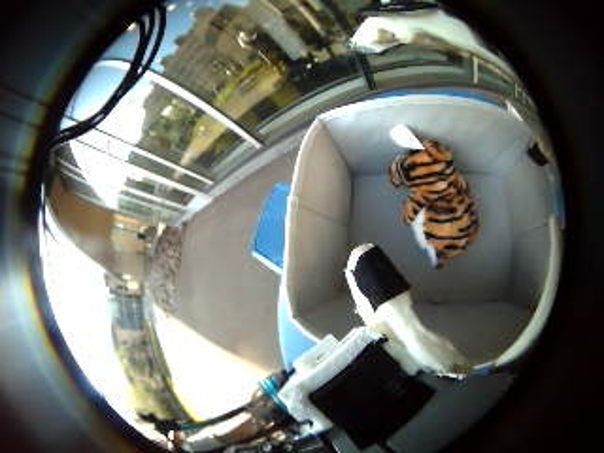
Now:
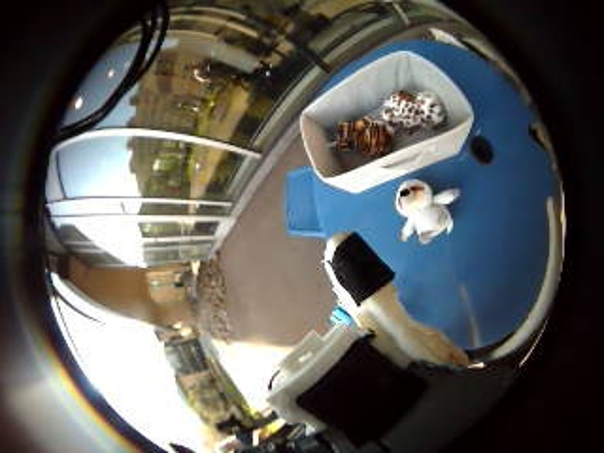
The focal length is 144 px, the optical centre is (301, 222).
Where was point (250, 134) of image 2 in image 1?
[260, 120]
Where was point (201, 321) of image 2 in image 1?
[149, 282]
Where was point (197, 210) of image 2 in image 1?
[179, 177]
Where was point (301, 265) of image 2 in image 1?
[257, 280]
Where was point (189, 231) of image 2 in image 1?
[165, 194]
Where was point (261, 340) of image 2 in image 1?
[197, 329]
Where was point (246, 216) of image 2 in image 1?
[223, 200]
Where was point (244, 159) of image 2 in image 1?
[242, 142]
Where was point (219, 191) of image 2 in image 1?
[208, 165]
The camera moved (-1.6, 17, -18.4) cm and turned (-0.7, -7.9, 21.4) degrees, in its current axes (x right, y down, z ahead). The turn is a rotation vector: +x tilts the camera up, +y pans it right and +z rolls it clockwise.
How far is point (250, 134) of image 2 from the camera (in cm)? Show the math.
Same point in image 1: (260, 120)
Lens distortion: too large to triangulate
Estimated depth ≈ 154.4 cm
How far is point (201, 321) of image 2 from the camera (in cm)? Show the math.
Same point in image 1: (149, 282)
Lens distortion: too large to triangulate
Estimated depth ≈ 445.6 cm
